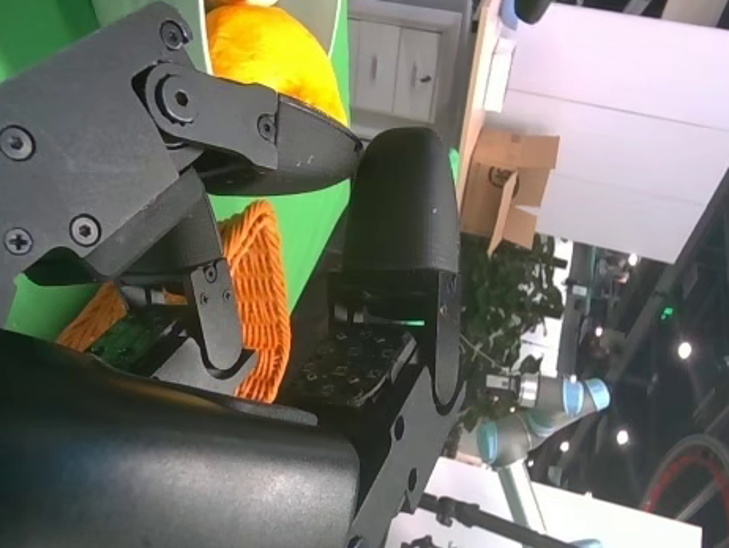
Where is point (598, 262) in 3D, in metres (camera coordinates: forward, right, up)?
(5.326, 2.037, 0.092)

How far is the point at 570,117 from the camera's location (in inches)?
94.61

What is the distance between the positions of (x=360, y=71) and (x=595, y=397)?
56.05 inches

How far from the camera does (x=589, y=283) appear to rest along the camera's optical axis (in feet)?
17.52

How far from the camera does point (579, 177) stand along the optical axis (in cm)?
256.9

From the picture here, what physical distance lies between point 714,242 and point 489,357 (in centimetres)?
235.1

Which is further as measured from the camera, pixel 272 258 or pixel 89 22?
pixel 272 258

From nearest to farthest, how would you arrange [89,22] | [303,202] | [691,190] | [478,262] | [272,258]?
[89,22]
[272,258]
[303,202]
[691,190]
[478,262]

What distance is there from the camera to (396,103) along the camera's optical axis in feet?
7.36

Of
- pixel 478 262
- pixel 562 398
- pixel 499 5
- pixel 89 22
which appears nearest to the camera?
pixel 89 22

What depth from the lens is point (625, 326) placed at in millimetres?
5257

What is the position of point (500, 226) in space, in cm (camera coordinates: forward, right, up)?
(234.3, 51.8, 17.8)

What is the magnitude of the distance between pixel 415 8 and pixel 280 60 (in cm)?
186.3

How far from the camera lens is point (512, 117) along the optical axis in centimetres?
245.7

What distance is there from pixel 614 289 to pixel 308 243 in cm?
505.0

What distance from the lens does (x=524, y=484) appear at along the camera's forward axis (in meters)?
1.60

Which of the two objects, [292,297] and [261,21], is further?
[292,297]

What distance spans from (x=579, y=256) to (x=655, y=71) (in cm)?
330.5

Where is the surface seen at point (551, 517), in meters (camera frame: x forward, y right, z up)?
(1.817, 0.567, -0.738)

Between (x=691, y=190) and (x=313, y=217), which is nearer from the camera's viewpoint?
(x=313, y=217)

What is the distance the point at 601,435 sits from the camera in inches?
202.30

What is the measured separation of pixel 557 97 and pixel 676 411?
3.75m

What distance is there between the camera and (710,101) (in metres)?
2.23
